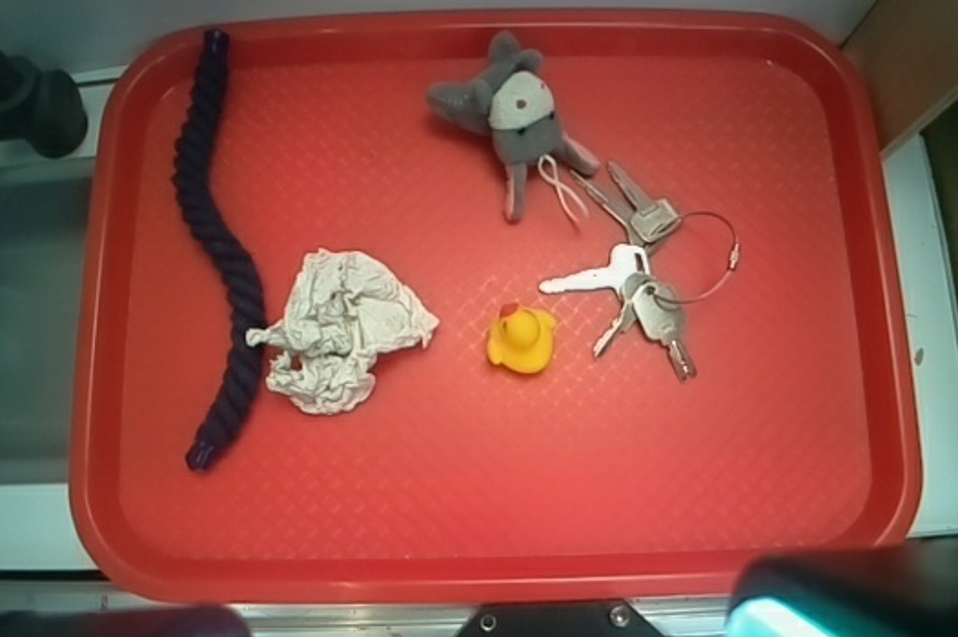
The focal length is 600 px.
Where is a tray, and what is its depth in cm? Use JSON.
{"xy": [499, 541], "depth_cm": 28.0}
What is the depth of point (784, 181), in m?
0.303
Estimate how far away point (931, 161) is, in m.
0.309
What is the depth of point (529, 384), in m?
0.287
